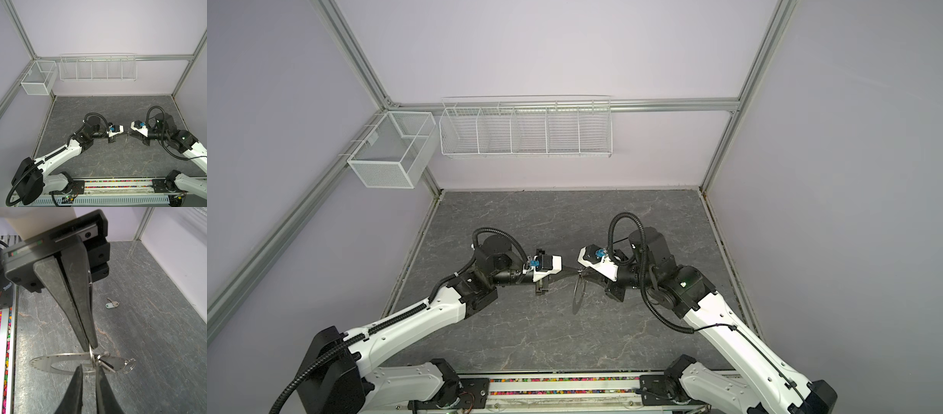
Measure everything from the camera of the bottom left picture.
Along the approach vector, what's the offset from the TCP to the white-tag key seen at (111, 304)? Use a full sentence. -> The gripper's remaining advance to be level with the white-tag key seen at (111, 304) is 351 millimeters.
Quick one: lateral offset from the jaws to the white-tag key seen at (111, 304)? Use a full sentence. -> In the left-right direction, the white-tag key seen at (111, 304) is displaced from the claw by 96 millimeters right.
